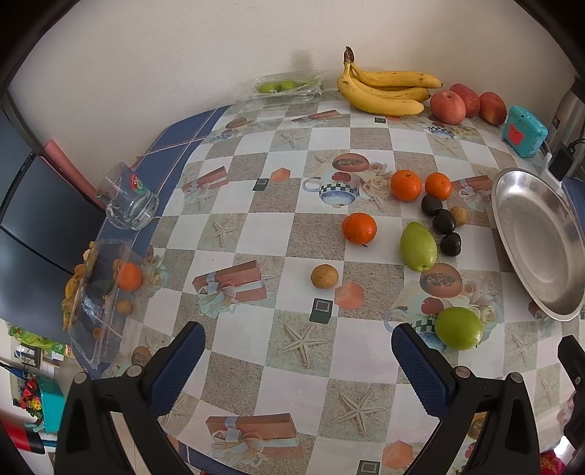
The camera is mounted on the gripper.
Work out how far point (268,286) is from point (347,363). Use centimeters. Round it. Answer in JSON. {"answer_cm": 12}
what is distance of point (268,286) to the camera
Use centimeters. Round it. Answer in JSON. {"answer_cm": 24}
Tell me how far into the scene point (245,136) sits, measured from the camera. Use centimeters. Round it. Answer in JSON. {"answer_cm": 38}
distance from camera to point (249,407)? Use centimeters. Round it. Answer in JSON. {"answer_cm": 19}
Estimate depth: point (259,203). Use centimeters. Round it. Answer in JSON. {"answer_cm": 30}
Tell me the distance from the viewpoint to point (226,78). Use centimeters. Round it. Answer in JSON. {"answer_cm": 42}
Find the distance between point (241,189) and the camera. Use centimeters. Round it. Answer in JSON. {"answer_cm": 32}
